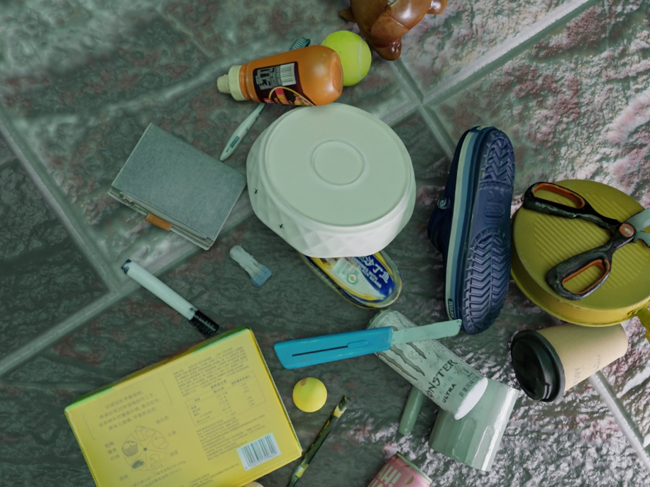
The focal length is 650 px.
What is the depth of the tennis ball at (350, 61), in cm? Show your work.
Opposite edges: (333, 32), (360, 81)
Actual span ~ 6.8 cm
Span in pixels = sqrt((360 - 333)**2 + (81 - 32)**2) = 56 px
Distance = focal length * actual span / span in pixels = 650 * 6.8 / 56 = 78.9 cm
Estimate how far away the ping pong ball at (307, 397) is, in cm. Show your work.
Opposite edges: (309, 377), (309, 412)
Actual span ~ 4.2 cm
Span in pixels = 412 - 377 = 35 px
Distance = focal length * actual span / span in pixels = 650 * 4.2 / 35 = 78.0 cm
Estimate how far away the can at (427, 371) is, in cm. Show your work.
Opposite edges: (370, 320), (477, 403)
Actual span ~ 15.6 cm
Span in pixels = sqrt((477 - 370)**2 + (403 - 320)**2) = 135 px
Distance = focal length * actual span / span in pixels = 650 * 15.6 / 135 = 75.1 cm
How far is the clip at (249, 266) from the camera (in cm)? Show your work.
Opposite edges: (232, 247), (266, 281)
Actual span ~ 5.7 cm
Span in pixels = sqrt((266 - 232)**2 + (281 - 247)**2) = 48 px
Distance = focal length * actual span / span in pixels = 650 * 5.7 / 48 = 77.2 cm
